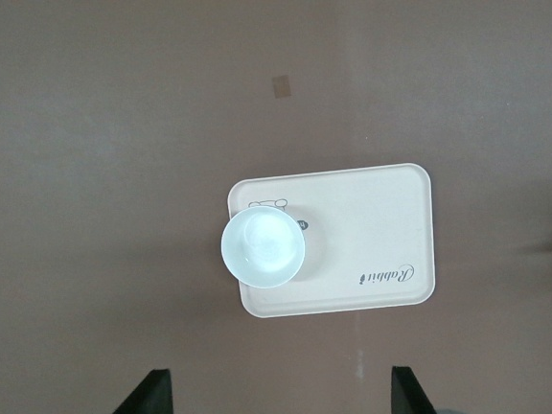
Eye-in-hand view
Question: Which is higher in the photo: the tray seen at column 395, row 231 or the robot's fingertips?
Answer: The tray seen at column 395, row 231

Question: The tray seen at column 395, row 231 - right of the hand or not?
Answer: Yes

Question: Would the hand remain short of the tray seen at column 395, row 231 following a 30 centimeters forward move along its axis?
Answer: Yes

